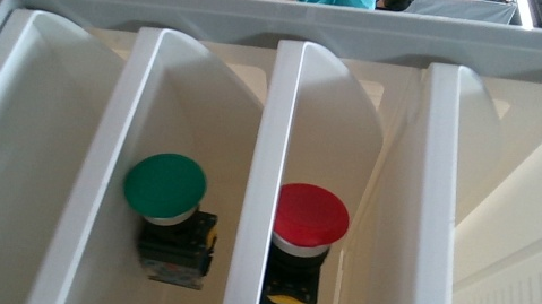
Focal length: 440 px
- Depth reading at the red-capped button? Measure in centimetres. Digits only.
= 19.3
- Where in the image do you see a green-capped button, and how far from the camera (in centimetres)?
= x=165, y=192, 20.4 cm
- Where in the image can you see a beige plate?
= Not found
